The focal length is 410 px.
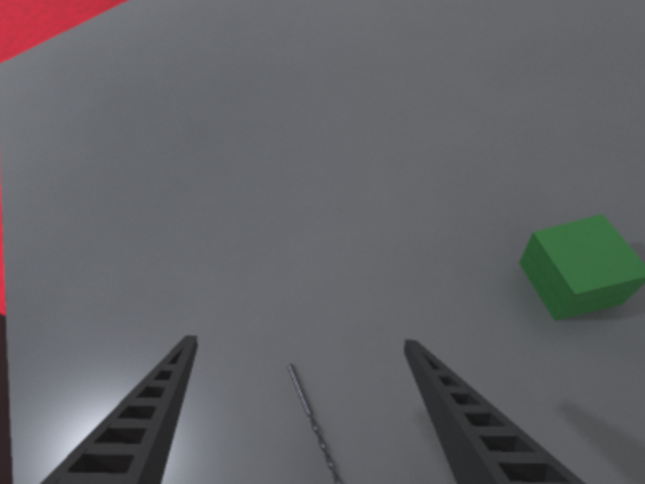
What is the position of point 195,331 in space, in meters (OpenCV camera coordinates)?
(-0.081, 0.055, 0.259)

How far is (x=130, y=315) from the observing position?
0.271m

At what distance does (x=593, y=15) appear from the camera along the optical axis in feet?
1.135

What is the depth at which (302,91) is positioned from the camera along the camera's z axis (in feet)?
1.170

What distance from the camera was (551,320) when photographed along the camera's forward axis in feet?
0.773

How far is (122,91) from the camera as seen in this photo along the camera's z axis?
0.404m

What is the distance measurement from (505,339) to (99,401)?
23.1 cm

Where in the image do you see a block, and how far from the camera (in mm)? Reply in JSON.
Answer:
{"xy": [583, 267], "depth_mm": 211}

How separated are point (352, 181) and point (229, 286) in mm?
114

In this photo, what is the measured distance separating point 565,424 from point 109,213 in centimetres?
32.0

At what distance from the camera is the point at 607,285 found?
0.206 meters

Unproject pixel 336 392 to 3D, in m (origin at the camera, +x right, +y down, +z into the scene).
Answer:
(0.005, 0.077, 0.232)

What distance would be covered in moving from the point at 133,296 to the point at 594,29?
0.409m

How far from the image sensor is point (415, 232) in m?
0.271

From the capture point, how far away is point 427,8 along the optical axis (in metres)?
0.388
